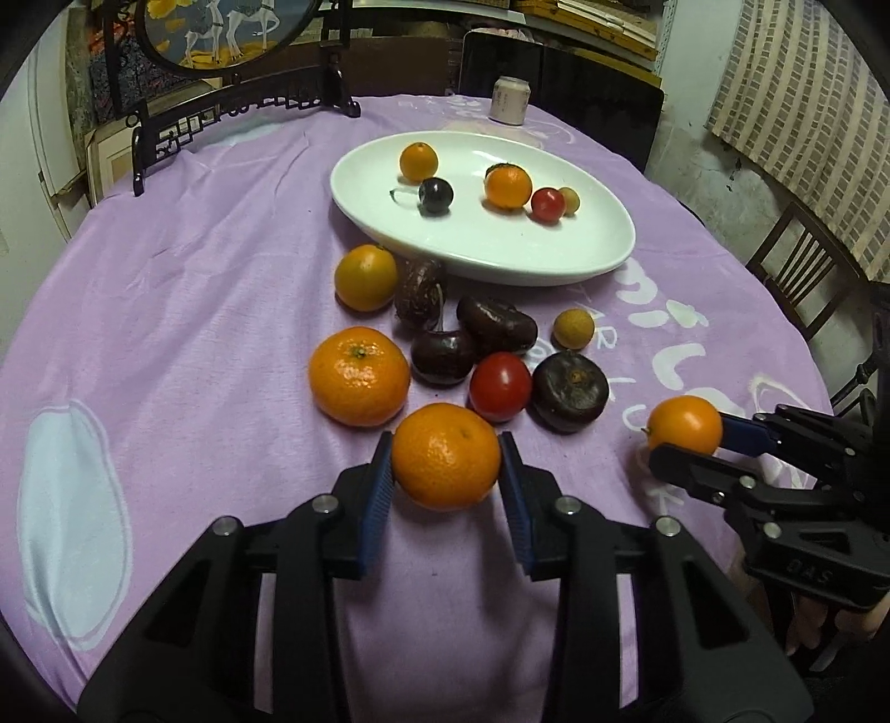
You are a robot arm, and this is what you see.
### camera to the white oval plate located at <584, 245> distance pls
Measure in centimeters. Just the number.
26.0

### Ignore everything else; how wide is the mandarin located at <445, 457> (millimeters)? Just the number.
36

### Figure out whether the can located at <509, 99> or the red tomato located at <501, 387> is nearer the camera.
red tomato

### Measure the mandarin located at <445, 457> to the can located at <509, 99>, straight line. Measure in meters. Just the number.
0.612

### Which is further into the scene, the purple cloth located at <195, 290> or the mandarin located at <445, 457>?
purple cloth

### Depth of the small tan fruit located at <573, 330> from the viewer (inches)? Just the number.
7.3

